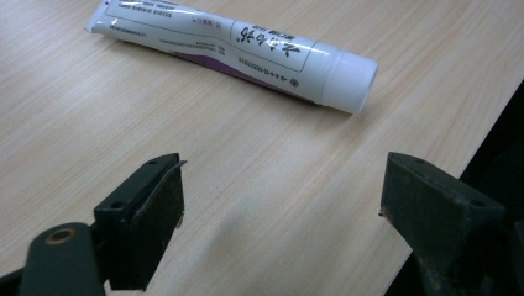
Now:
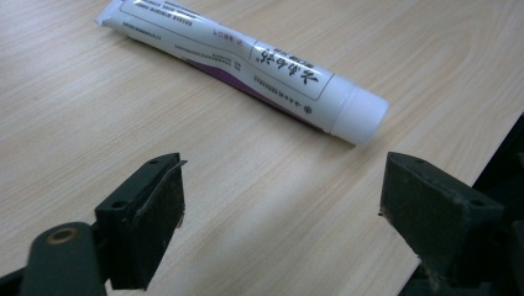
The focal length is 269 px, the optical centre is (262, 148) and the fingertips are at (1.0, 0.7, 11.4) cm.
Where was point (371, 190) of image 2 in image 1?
[371, 157]
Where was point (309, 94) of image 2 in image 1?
[293, 66]
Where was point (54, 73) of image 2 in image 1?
[55, 84]
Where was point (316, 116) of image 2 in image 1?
[304, 88]
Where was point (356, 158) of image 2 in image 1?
[353, 126]
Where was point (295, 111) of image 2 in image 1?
[283, 87]
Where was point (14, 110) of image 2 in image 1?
[22, 123]
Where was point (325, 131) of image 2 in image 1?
[316, 102]
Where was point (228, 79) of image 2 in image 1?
[216, 65]
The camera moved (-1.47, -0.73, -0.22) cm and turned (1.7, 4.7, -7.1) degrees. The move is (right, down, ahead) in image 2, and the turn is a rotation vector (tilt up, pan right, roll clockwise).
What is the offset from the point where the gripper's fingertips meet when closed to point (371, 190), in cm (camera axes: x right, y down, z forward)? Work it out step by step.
In image 1: (371, 157)
Lens distortion: small
With the camera's turn undone = (371, 157) rotated by (-1.7, -4.7, 7.1) degrees = (344, 176)
Disparity in x = 344 - 371 = -27 px
Pixels from centre = 344 - 262 = 82 px
Depth = (focal length * move right - pixels from centre * move ahead) / disparity = (269 * (-1.47) - 82 * (-0.22)) / (-27) = (-395.43 - (-18.04)) / (-27) = -377.39 / (-27) = 14.0 cm
Right of the camera = (x - centre x) * depth / focal length = (371 - 262) * 14.0 / 269 = 5.7 cm
Down from the camera = (y - centre y) * depth / focal length = (190 - 148) * 14.0 / 269 = 2.2 cm
Offset = (right, down, depth) - fingertips = (5.7, 2.2, 14.0) - (1.0, 0.7, 11.4) = (4.7, 1.5, 2.6) cm
Would closing now pinch that exact spot? no
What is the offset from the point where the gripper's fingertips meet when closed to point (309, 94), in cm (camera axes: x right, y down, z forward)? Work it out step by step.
In image 1: (293, 66)
Lens distortion: small
With the camera's turn undone = (293, 66) rotated by (-1.7, -4.7, 7.1) degrees = (280, 78)
Disparity in x = 280 - 309 = -29 px
Pixels from centre = 280 - 262 = 18 px
Depth = (focal length * move right - pixels from centre * move ahead) / disparity = (269 * (-1.47) - 18 * (-0.22)) / (-29) = (-395.43 - (-3.96)) / (-29) = -391.47 / (-29) = 13.5 cm
Right of the camera = (x - centre x) * depth / focal length = (309 - 262) * 13.5 / 269 = 2.4 cm
Down from the camera = (y - centre y) * depth / focal length = (94 - 148) * 13.5 / 269 = -2.7 cm
Offset = (right, down, depth) - fingertips = (2.4, -2.7, 13.5) - (1.0, 0.7, 11.4) = (1.4, -3.4, 2.1) cm
Would closing now pinch that exact spot? no
